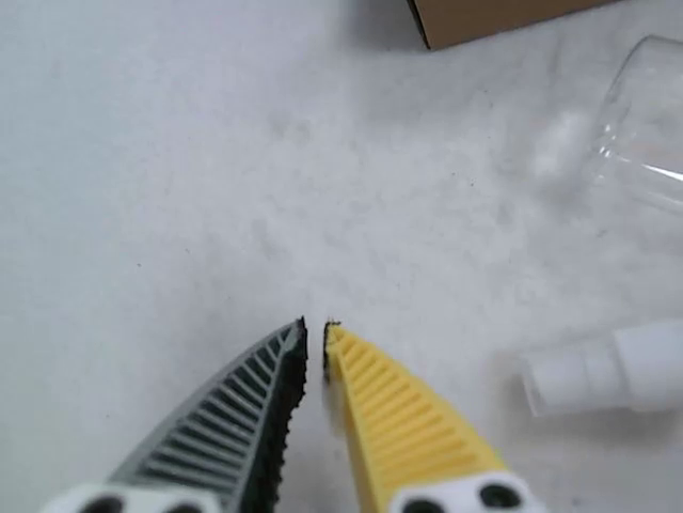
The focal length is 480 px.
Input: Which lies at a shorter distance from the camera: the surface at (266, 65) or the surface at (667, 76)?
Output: The surface at (667, 76).
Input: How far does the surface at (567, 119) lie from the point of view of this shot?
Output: About 177 millimeters.
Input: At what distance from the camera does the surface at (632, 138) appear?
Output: About 166 millimeters.
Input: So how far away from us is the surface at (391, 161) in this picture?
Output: About 198 millimeters.
